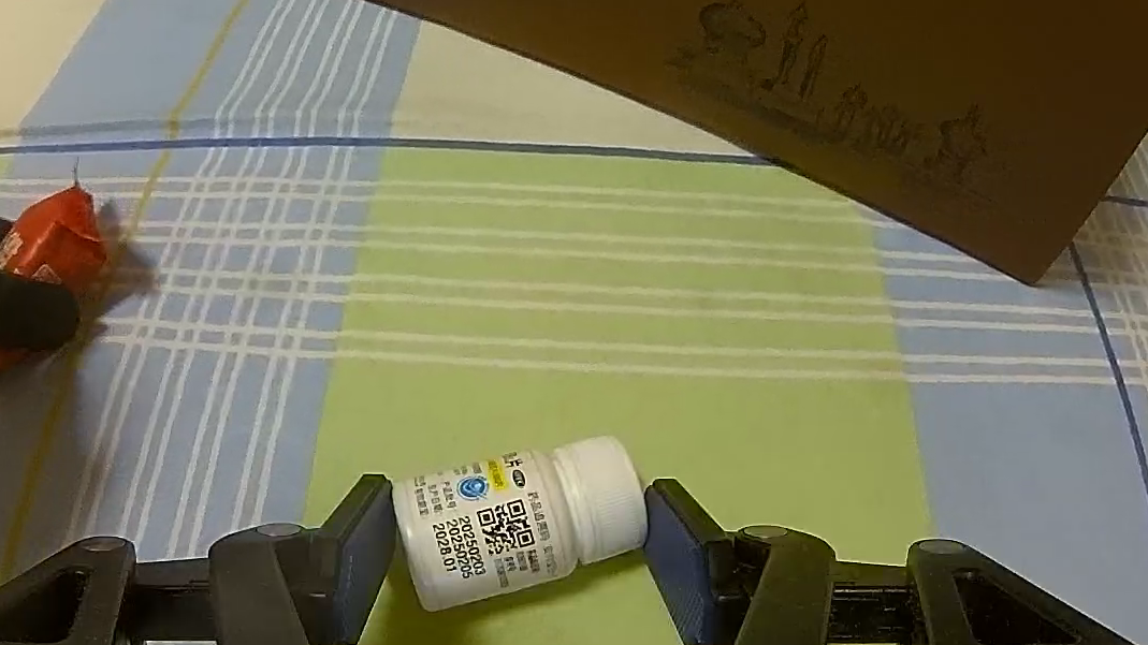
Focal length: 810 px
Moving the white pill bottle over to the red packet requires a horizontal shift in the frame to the left.
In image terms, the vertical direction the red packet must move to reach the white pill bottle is down.
